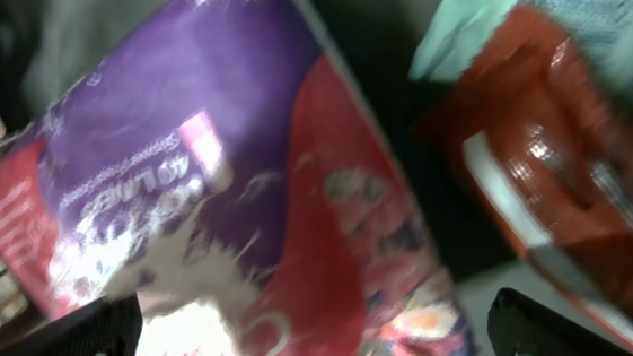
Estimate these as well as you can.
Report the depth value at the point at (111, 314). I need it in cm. ~8.4 cm
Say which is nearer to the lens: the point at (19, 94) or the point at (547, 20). the point at (547, 20)
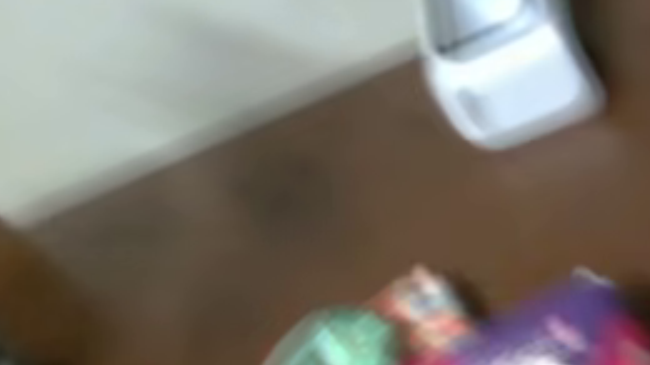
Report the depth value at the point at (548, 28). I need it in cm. ~49.2 cm
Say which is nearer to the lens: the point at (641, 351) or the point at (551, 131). the point at (641, 351)
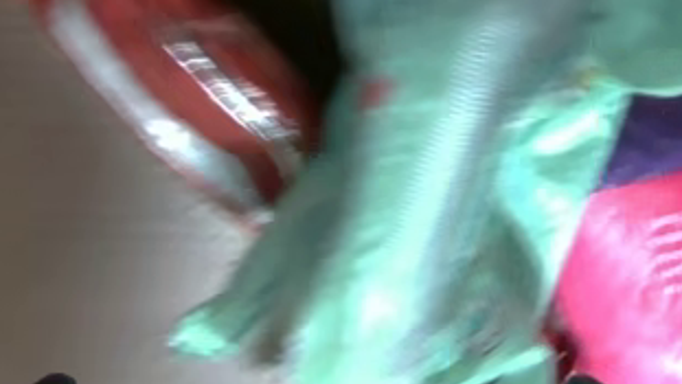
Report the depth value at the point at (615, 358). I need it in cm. ~16.5 cm
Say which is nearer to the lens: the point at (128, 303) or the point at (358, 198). the point at (358, 198)
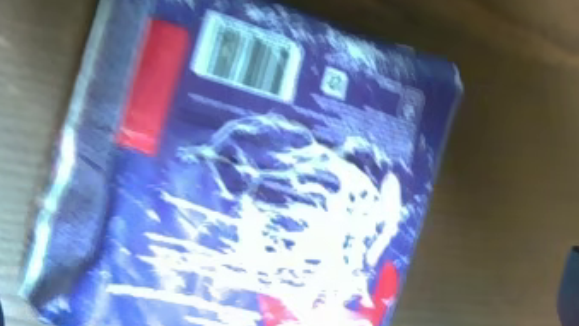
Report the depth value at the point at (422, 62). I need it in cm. ~19.8 cm
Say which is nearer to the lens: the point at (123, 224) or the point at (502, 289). the point at (123, 224)
